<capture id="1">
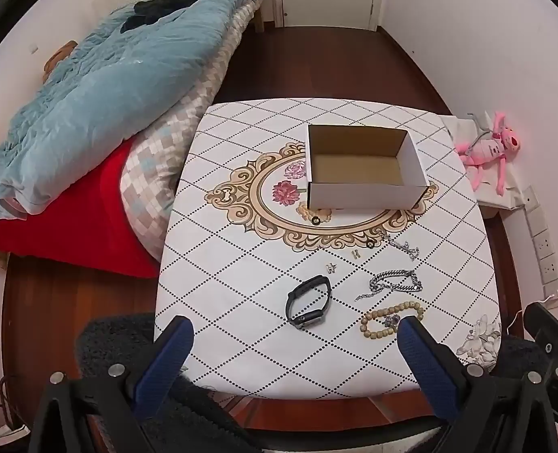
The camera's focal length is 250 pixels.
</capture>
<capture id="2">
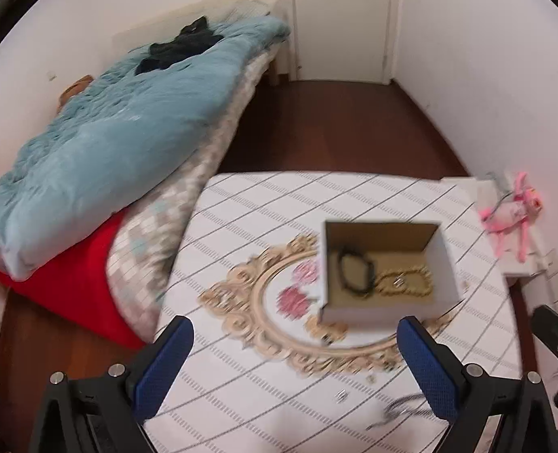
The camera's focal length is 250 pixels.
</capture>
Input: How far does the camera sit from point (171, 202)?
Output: around 454 mm
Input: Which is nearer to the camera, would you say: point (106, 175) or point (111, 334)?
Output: point (106, 175)
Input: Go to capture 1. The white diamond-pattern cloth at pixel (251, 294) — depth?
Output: around 330 mm
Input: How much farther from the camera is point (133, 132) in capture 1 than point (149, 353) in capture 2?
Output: 345 mm
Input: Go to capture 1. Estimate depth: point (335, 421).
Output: around 557 mm
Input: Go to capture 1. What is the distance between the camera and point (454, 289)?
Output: around 304 mm
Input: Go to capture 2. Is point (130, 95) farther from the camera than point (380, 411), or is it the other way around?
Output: point (130, 95)
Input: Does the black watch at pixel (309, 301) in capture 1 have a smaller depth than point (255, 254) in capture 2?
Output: yep
